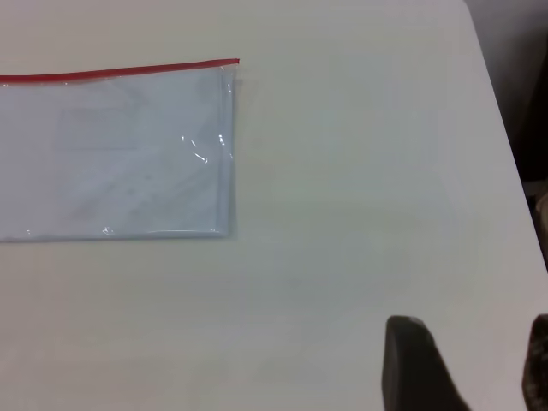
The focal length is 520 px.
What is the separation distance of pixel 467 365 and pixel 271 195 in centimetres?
24.9

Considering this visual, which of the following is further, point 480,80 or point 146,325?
point 480,80

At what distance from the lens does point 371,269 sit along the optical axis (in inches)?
20.29

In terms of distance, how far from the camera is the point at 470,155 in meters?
0.59

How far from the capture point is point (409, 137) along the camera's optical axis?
60.1cm

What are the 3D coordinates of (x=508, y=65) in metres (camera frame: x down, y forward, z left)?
(-0.272, 0.989, -0.449)

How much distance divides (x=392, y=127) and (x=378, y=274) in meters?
0.19

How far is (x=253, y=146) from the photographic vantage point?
1.943 feet

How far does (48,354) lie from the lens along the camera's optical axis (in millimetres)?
470

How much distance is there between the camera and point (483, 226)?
1.776 feet

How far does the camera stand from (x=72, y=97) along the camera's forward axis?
62.3cm

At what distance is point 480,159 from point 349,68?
19.6cm

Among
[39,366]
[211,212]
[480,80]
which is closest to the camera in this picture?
[39,366]

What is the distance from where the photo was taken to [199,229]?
534mm

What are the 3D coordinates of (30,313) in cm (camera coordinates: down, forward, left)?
(9.7, 48.9, 22.2)

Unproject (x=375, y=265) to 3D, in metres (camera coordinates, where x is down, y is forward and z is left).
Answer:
(0.056, 0.518, -0.105)

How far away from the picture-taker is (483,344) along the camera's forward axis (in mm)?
478

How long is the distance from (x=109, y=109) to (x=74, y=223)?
15.6cm

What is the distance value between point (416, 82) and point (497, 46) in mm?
410

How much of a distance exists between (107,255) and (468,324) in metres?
0.35

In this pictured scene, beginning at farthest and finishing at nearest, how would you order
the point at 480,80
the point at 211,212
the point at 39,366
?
the point at 480,80
the point at 211,212
the point at 39,366

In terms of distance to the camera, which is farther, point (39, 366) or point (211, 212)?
point (211, 212)

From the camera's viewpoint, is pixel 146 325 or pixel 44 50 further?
pixel 44 50
